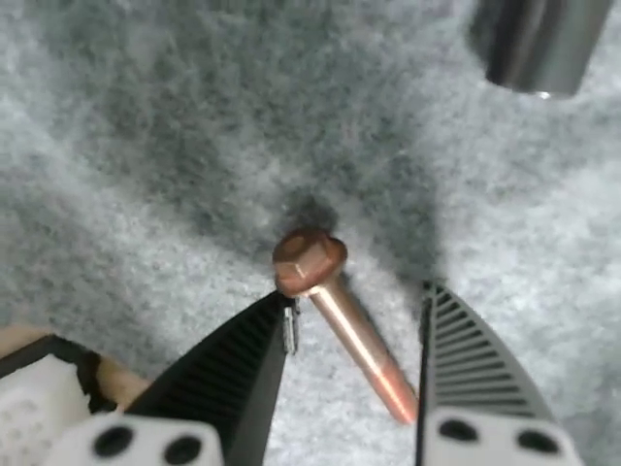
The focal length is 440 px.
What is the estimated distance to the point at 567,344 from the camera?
0.13m

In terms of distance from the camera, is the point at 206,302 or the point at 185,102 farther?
the point at 206,302

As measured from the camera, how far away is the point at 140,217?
122 millimetres

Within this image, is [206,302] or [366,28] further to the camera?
[206,302]

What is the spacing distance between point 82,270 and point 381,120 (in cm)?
9.7

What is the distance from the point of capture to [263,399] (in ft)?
0.33

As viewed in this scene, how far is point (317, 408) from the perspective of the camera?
147mm

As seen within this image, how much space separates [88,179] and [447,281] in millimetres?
102

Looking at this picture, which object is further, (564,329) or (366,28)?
(564,329)

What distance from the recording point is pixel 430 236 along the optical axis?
0.383 ft

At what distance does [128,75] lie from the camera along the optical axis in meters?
0.10

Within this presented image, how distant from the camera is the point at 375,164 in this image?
109 millimetres

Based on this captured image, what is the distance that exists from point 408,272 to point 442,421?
0.05m

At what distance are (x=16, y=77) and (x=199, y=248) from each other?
6.1cm

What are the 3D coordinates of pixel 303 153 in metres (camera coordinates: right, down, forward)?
(-0.002, -0.020, 0.110)

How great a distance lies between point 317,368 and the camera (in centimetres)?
14.0

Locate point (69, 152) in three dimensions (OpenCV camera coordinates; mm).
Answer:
(-64, -21, 115)

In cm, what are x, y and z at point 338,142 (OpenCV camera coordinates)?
(0.6, -2.2, 10.8)

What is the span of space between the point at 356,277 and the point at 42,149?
0.298 feet

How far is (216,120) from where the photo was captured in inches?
4.25

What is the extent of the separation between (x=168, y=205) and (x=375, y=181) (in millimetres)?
56
